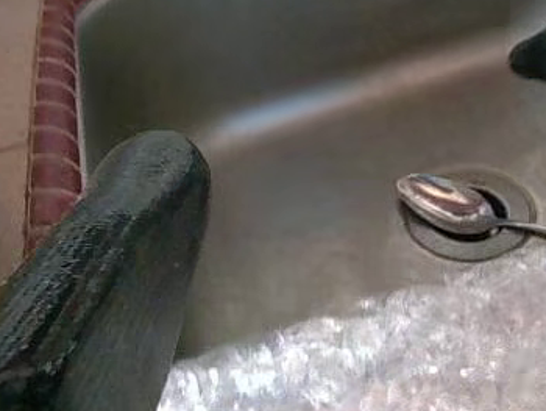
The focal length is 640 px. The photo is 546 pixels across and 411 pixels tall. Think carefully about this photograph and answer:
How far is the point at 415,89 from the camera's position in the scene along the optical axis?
0.478 metres

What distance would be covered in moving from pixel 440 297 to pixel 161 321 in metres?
0.079

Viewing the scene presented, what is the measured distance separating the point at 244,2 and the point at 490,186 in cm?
20.8

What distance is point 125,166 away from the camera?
0.302 feet

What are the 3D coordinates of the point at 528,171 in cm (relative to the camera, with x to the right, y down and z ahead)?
(17.7, -2.3, 41.8)

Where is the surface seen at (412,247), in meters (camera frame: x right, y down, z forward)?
(0.087, 0.026, 0.391)

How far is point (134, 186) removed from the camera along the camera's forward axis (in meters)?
0.086

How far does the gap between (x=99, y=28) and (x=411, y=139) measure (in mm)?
222

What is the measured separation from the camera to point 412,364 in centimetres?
13.4

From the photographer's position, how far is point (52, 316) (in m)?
0.066

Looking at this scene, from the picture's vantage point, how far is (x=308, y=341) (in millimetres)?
141

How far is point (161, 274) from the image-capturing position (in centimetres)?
8.4

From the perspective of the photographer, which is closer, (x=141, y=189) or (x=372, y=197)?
(x=141, y=189)

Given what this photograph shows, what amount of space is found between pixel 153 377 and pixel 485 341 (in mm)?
79

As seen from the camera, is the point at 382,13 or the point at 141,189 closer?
the point at 141,189

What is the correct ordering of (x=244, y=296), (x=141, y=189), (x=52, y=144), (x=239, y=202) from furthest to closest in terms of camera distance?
(x=239, y=202) > (x=244, y=296) > (x=52, y=144) > (x=141, y=189)

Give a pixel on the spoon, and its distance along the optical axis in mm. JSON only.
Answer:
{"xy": [451, 203], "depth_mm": 406}

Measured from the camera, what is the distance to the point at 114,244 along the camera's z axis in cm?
7.4
